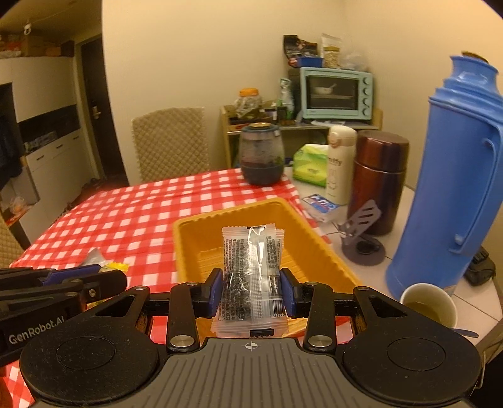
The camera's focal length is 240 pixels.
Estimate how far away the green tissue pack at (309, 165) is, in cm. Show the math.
Real size ≈ 11.4 cm
Edges: (308, 183), (311, 143)
Size in pixels = √((311 − 308)² + (183 − 143)²) = 40 px
Distance from the camera = focal length × real size ÷ size in pixels = 240 × 11.4 ÷ 40 = 68.4 cm
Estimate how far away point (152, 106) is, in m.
1.28
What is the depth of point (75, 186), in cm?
233.1
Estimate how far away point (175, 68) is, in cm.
118.9
